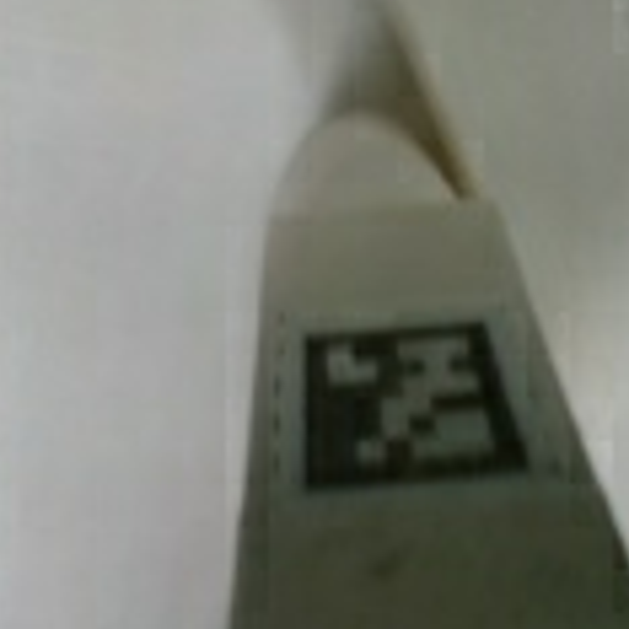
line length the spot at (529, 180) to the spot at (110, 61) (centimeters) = 6
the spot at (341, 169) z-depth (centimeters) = 13
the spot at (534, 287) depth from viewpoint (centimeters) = 12
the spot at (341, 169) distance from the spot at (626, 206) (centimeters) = 4
